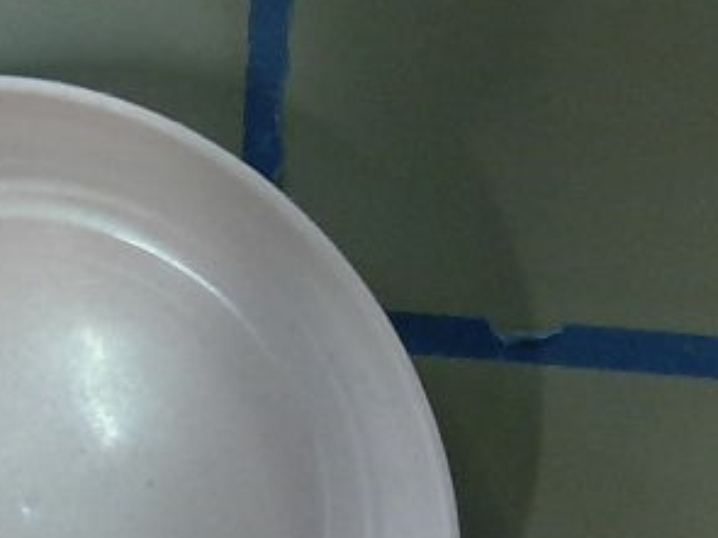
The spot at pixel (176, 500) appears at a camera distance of twenty-seven centimetres.
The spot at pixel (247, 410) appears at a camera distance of twenty-seven centimetres.
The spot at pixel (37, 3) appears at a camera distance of twenty-six centimetres.
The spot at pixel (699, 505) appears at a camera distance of twenty-eight centimetres.
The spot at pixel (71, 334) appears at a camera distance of twenty-seven centimetres.
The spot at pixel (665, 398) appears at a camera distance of twenty-eight centimetres.
